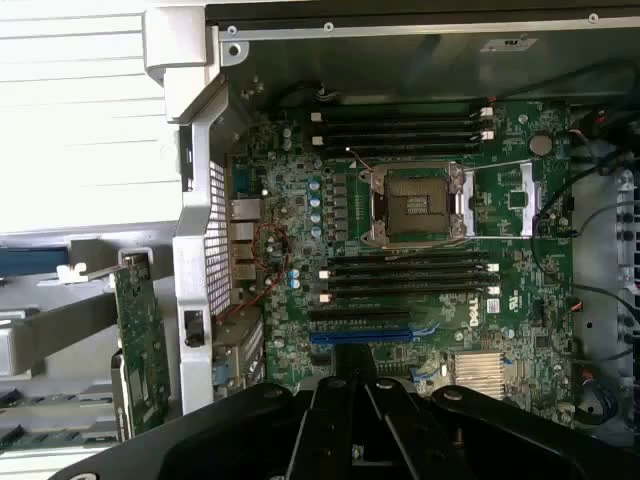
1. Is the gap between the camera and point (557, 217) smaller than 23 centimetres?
No.
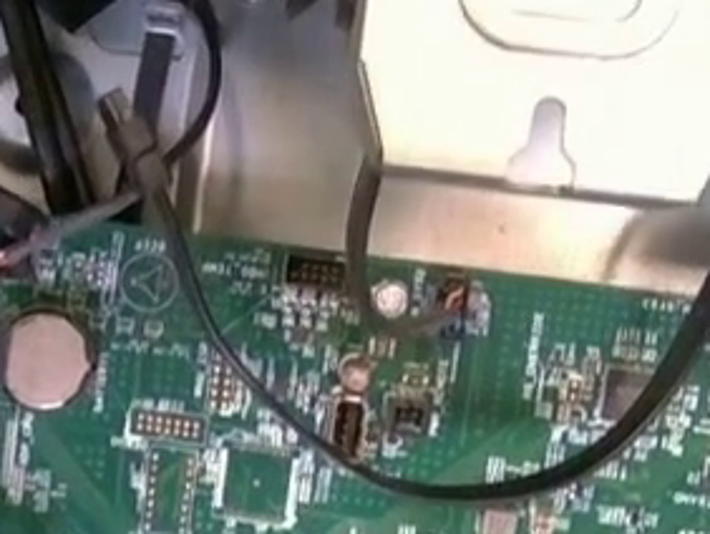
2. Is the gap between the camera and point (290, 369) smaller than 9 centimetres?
No.
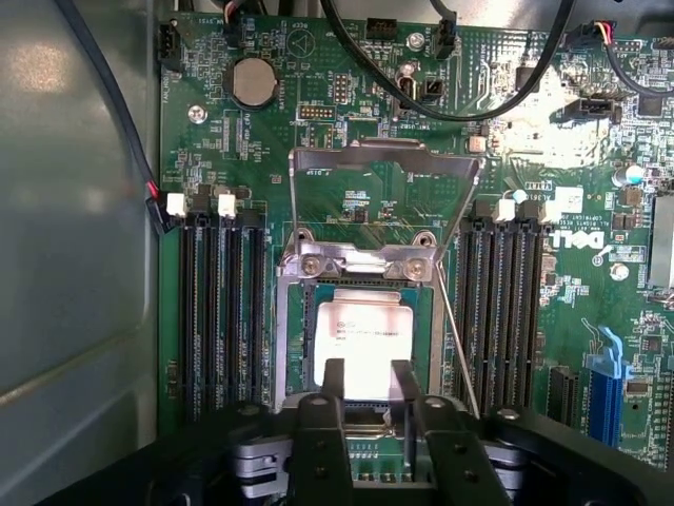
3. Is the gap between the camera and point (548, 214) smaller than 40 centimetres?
Yes.
